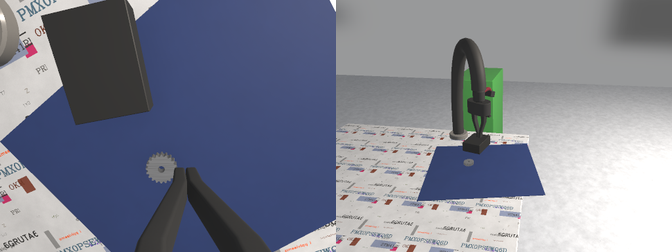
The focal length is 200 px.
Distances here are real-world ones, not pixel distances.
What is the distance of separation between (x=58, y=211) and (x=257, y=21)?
365 millimetres

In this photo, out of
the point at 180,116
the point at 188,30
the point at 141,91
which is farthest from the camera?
the point at 180,116

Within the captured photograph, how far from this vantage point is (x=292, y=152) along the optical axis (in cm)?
26.4

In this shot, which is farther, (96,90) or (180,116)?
(180,116)

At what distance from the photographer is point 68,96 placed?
210 millimetres

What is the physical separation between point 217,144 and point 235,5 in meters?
0.161

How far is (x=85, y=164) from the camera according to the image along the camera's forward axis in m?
0.277

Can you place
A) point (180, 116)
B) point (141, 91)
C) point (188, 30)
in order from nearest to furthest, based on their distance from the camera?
point (141, 91), point (188, 30), point (180, 116)

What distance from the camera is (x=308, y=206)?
0.284m

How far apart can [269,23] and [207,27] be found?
69 mm

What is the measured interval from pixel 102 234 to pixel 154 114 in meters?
0.205

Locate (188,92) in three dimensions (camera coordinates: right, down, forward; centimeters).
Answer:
(2.4, -4.1, 24.8)

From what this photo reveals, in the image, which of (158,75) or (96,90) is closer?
(96,90)

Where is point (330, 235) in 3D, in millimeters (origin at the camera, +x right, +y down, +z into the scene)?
(236, 160, 296)

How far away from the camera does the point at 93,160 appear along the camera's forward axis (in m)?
0.275

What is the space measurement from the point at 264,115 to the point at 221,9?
5.24 inches

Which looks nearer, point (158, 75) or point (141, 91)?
point (141, 91)

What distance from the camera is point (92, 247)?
1.030 feet

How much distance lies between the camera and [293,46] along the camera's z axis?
0.232m

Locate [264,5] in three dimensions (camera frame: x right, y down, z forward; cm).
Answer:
(10.4, -13.1, 22.3)

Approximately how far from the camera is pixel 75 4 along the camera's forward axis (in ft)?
0.748

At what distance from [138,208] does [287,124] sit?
0.230m

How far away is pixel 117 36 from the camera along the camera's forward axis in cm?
19.4
